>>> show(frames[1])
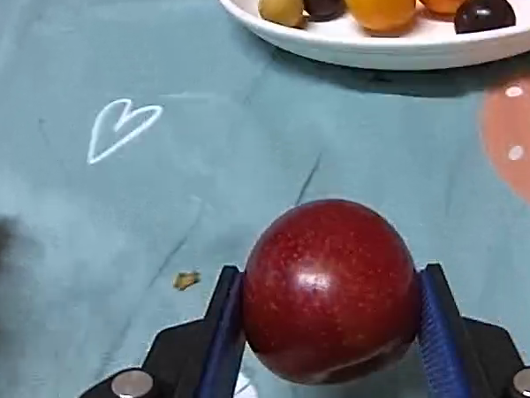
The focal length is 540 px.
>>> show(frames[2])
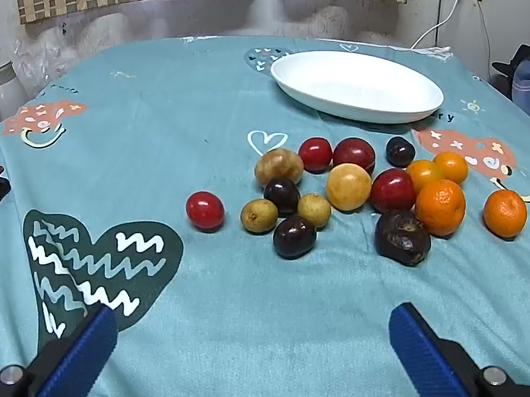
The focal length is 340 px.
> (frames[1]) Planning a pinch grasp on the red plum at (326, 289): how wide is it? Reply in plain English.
Something like 37 millimeters.
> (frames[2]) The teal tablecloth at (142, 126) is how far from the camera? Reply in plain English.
I'd say 383 millimeters.
